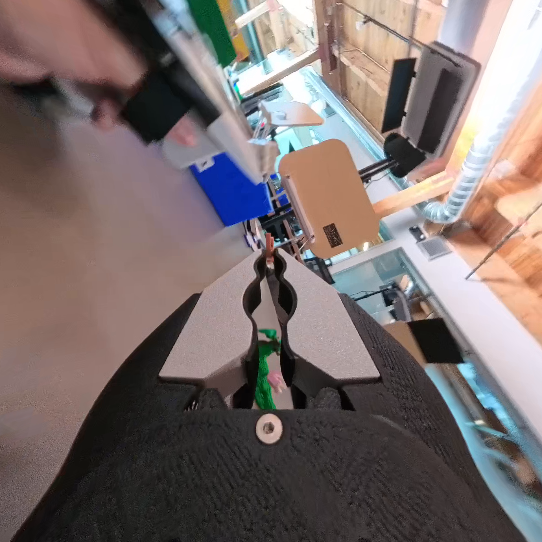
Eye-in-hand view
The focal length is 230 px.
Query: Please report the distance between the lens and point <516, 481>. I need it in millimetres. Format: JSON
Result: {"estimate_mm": 2812}
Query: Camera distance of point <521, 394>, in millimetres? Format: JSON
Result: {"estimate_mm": 2784}
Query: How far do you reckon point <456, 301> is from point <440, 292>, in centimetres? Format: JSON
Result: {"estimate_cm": 23}
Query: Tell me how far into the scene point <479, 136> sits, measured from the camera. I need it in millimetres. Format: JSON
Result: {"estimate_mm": 2030}
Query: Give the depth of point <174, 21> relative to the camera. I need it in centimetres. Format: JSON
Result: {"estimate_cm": 13}
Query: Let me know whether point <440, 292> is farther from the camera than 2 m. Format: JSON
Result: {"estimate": true}
